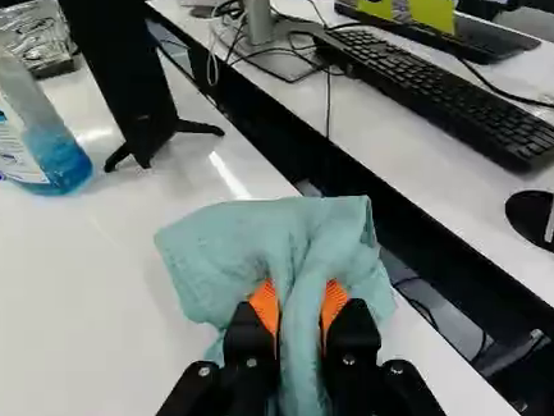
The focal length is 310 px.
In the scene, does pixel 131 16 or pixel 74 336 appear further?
pixel 131 16

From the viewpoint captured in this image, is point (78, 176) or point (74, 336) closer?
point (74, 336)

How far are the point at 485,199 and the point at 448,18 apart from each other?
0.27 metres

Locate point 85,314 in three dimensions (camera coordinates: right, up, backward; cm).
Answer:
(-16.2, -9.1, -26.1)

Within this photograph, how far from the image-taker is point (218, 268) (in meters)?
0.19

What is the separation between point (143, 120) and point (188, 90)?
0.25 m

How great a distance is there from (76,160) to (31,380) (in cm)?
23.0

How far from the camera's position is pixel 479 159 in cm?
37.0

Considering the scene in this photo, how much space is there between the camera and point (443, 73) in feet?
1.61

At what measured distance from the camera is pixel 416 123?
17.04 inches

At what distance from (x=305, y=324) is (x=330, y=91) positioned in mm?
453

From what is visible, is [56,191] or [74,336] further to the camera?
[56,191]

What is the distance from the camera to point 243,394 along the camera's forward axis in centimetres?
10.6

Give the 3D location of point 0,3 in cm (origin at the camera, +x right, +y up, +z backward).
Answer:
(-85.5, 63.2, -103.9)

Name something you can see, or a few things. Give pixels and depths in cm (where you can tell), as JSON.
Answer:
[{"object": "clear bottle", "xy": [10, 124]}, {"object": "black keyboard", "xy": [439, 97], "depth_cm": 42.5}, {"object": "black screen", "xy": [94, 22], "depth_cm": 24.7}]

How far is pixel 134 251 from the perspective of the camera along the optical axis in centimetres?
30.6

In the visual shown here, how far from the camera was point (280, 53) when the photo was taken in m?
0.60

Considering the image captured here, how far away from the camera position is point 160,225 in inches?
12.98
